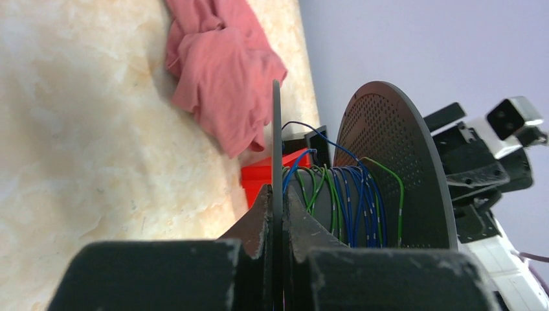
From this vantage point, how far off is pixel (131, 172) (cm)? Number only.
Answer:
30.1
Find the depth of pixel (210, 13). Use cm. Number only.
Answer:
37.7
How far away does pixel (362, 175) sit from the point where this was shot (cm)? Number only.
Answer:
17.2
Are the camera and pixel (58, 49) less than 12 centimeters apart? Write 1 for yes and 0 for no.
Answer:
0
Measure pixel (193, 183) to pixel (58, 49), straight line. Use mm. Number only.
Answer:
203
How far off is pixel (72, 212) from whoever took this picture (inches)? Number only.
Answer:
9.8
